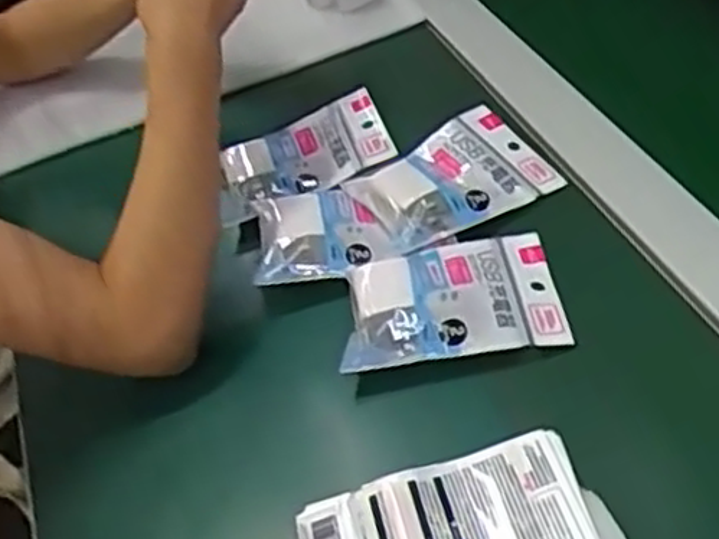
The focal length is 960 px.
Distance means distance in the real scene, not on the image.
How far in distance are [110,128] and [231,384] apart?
11.76 inches

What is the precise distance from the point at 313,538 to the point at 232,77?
0.468 meters

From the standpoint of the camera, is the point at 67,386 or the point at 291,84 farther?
the point at 291,84

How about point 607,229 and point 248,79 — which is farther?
point 248,79

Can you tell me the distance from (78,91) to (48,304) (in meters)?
0.328

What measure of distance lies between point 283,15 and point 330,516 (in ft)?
1.782

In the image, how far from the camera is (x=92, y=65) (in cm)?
81.3

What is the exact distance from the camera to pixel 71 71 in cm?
84.2

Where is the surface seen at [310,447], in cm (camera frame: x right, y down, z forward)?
(-3.4, 12.4, 67.2)

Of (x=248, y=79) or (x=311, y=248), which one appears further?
(x=248, y=79)

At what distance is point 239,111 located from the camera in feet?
2.674

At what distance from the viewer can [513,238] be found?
2.035ft

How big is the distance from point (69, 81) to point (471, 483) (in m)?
0.549

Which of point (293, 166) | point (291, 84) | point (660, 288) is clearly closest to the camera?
point (660, 288)

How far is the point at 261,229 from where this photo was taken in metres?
0.681

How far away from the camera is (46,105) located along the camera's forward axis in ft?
2.883

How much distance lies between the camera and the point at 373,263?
62.4 cm

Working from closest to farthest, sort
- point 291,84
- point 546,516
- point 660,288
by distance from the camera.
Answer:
point 546,516 → point 660,288 → point 291,84

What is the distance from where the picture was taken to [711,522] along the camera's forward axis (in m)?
0.669

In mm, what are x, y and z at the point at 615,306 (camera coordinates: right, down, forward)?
(156, 22, 574)

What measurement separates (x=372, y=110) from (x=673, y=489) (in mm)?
349

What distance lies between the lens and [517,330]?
55.9 cm

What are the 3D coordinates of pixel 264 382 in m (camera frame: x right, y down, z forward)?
(-0.064, 0.076, 0.654)
